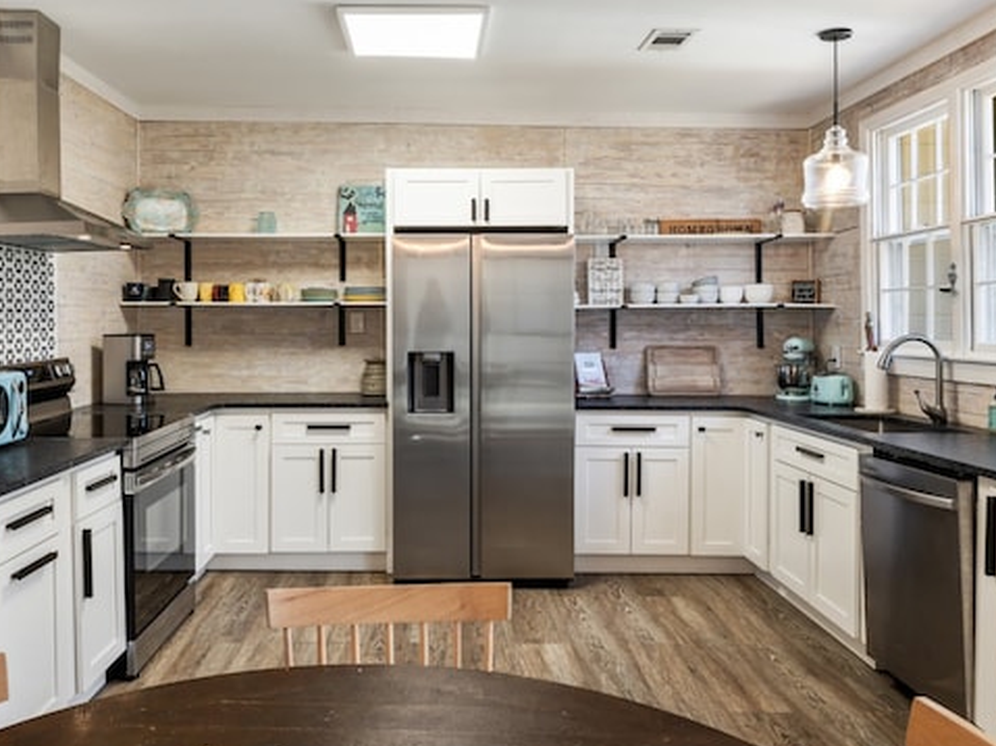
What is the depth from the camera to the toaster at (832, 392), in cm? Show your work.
Edges: (809, 391), (854, 391)
Real span across the line of sight ~ 23.4 cm
Span in the image = 854 - 809 = 45 px
Focal length ~ 760 px
Depth = focal length * real span / span in the image = 760 * 23.4 / 45 = 395.2 cm
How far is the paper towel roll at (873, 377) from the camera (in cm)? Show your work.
Edges: (875, 350), (875, 412)
Real span across the line of sight ~ 30.3 cm
Span in the image = 412 - 350 = 62 px
Depth = focal length * real span / span in the image = 760 * 30.3 / 62 = 371.4 cm
